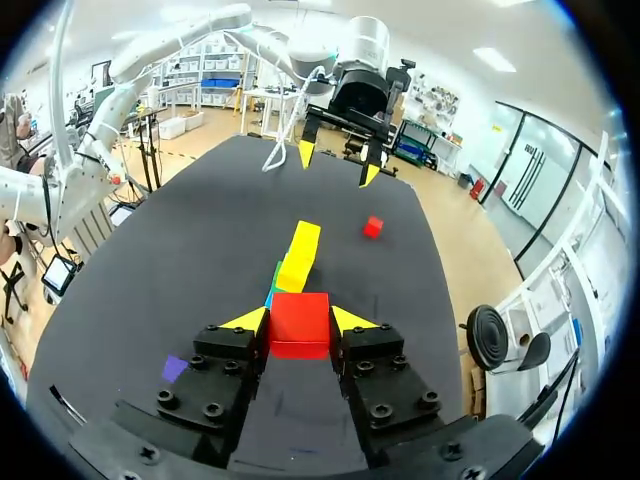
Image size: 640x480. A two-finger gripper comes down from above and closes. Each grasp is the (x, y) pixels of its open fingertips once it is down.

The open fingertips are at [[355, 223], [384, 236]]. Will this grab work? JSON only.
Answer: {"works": false, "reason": "blocked"}

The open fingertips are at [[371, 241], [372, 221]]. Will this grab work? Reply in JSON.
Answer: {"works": true}

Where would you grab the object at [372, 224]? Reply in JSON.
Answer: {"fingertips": [[359, 219], [386, 242]]}

